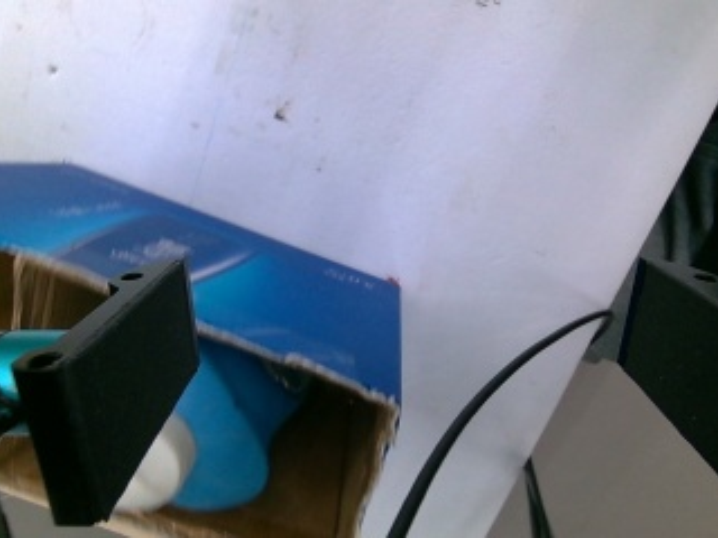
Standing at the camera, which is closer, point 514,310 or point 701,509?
point 514,310

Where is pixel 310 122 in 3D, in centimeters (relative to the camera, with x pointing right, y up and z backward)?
(-3.2, 9.7, -32.1)

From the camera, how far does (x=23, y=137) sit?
0.339 meters

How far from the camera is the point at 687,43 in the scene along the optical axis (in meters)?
0.294

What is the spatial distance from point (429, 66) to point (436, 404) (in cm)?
23.9

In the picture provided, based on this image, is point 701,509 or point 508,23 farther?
point 701,509

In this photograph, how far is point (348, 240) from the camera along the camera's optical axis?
33.9 cm

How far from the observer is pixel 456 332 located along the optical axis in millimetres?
351

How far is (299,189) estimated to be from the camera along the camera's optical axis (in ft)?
1.092

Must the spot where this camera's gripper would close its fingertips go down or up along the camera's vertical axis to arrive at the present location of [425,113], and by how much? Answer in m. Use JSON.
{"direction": "up", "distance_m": 0.109}

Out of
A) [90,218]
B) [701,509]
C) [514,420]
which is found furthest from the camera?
[701,509]

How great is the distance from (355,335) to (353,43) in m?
0.191

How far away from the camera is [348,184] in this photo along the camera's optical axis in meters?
0.330

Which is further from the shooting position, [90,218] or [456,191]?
[456,191]

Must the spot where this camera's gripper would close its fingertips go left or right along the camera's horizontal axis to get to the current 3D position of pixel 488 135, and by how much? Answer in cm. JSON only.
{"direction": "right", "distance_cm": 7.3}

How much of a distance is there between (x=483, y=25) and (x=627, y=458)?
3.038 feet

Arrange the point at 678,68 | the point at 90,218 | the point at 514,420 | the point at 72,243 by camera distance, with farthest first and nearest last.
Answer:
the point at 514,420
the point at 678,68
the point at 90,218
the point at 72,243

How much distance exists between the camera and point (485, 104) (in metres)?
0.311

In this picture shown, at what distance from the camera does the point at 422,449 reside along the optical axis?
0.376 metres

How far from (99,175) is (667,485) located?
110.3 centimetres

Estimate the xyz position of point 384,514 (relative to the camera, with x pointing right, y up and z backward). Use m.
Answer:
(0.021, -0.199, -0.393)

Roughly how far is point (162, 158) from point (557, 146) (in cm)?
26.4

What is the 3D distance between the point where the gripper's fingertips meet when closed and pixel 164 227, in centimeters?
20.5

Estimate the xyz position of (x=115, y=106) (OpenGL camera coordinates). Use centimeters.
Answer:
(-16.4, 11.0, -32.8)

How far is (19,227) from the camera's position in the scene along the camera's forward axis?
0.657 feet

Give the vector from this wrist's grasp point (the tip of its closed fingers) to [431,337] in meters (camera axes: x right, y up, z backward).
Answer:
(0.042, -0.042, -0.239)

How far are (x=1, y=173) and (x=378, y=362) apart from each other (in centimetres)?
22.3
